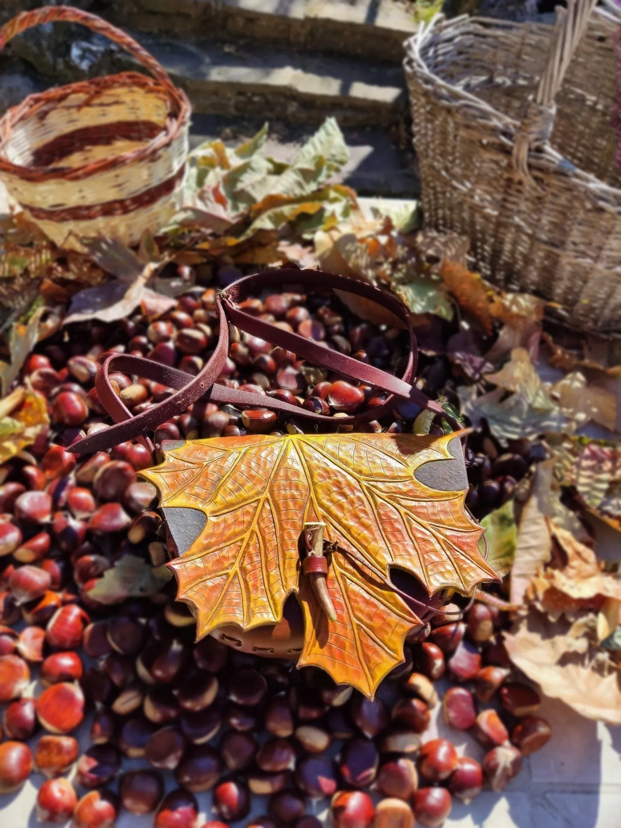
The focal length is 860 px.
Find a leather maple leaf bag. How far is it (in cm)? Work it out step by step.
Position in the image: (306, 504)
Opposite edges: (127, 355), (409, 630)
Apparent size = √((409 − 127)² + (630 − 355)²) = 394 px
Real size ≈ 28.5 cm
Distance from the camera = focal length × real size ÷ apparent size = 860 × 28.5 ÷ 394 = 62.2 cm
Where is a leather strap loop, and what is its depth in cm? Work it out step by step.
Position in the image: (275, 338)
Opposite edges: (69, 447), (410, 328)
Apparent size = √((410 − 69)² + (447 − 328)²) = 361 px
Real size ≈ 27.5 cm
Distance from the camera = focal length × real size ÷ apparent size = 860 × 27.5 ÷ 361 = 65.5 cm
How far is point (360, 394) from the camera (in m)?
0.672
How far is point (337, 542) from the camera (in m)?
0.615
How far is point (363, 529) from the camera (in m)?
0.622
